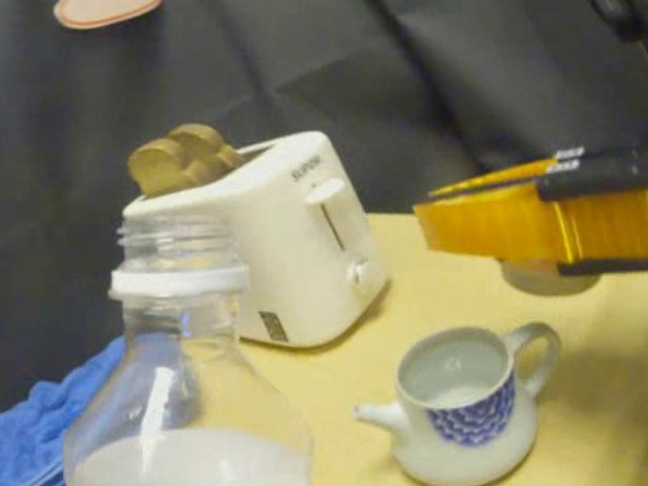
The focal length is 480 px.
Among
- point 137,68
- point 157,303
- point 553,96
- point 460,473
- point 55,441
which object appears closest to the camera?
point 157,303

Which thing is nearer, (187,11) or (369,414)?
(369,414)

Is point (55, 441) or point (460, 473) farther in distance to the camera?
point (55, 441)

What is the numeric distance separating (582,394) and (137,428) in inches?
11.63

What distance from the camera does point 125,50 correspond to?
44.3cm

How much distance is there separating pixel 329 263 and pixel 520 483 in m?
0.246

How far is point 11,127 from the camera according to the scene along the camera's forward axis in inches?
14.20

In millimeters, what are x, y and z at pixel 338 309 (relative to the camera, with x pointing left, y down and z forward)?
(-14, 64, 404)

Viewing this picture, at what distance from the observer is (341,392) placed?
13.52 inches

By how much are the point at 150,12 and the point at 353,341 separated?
45.3 cm

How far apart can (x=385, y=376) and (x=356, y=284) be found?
0.099 metres

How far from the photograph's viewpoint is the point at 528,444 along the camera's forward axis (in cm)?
22.6

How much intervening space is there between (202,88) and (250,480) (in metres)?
0.505

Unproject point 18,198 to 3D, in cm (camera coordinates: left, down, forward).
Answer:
(27.6, -5.7, 36.8)

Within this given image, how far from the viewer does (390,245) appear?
1.838 feet

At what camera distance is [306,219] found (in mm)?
379

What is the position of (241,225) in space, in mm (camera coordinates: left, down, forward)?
(61, -15, 350)

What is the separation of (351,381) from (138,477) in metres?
0.293

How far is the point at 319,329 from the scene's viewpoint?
0.393 m

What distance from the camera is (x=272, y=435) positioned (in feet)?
0.299

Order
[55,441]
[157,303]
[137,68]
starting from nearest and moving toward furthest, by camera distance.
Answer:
[157,303]
[55,441]
[137,68]

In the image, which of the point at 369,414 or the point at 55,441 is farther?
the point at 55,441

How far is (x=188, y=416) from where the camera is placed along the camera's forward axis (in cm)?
8.4
